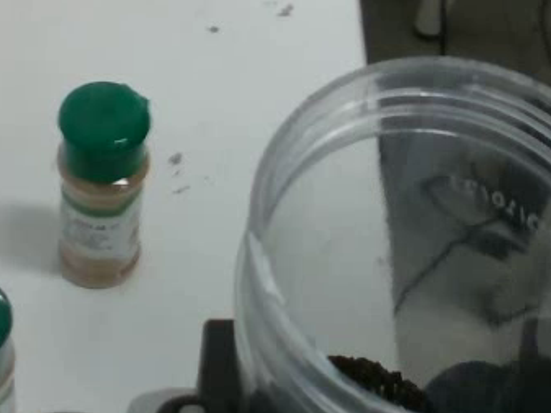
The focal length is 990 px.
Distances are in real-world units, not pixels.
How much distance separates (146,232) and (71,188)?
8.0 centimetres

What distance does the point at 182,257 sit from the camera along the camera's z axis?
0.47 m

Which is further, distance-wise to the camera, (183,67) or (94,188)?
(183,67)

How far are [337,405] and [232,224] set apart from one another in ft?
1.13

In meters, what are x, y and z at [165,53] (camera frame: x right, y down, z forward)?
(-0.060, -0.085, 0.547)

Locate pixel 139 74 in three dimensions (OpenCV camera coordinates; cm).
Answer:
(-7.3, -7.1, 53.4)

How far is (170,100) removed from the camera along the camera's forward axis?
52.7 centimetres

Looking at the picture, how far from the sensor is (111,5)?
56.1 centimetres

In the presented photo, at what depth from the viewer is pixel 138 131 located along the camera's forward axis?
0.38 metres

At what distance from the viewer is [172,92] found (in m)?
0.53

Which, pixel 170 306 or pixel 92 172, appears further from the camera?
pixel 170 306

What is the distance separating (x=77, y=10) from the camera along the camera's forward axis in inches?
21.83

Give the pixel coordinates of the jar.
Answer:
(453, 273)

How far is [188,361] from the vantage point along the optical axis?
437mm

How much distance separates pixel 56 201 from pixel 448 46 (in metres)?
1.01

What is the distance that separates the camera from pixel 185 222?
48.1 cm

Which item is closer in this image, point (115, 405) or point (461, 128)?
point (461, 128)

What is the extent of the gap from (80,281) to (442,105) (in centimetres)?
29.7
